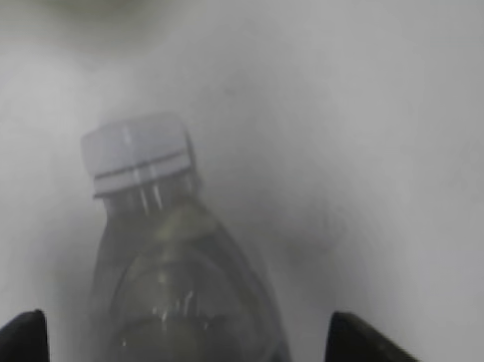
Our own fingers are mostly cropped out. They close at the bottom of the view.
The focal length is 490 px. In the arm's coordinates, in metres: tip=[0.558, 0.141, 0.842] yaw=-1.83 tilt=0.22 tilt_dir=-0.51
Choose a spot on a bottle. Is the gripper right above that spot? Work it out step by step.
Bottle: pixel (196, 343)
Where the gripper would land: (175, 297)
Gap right in the image ≈ 0.007 m
Gap up in the image ≈ -0.014 m
Image right, in the arm's axes = (cos(yaw), sin(yaw)) = (cos(-1.83), sin(-1.83)) = (-0.256, -0.967)
Image up, in the arm's axes = (-sin(yaw), cos(yaw)) = (0.967, -0.256)
Move = gap right × image right + gap up × image up = 0.007 × (-0.256, -0.967) + (-0.014) × (0.967, -0.256) = (-0.015, -0.003) m
Goal = tip + move = (0.558, 0.141) + (-0.015, -0.003) = (0.543, 0.138) m
Distance to move = √((-0.015)² + (-0.003)²) = 0.015 m
Lined up (within 0.02 m)? 0.015 < 0.02, so yes
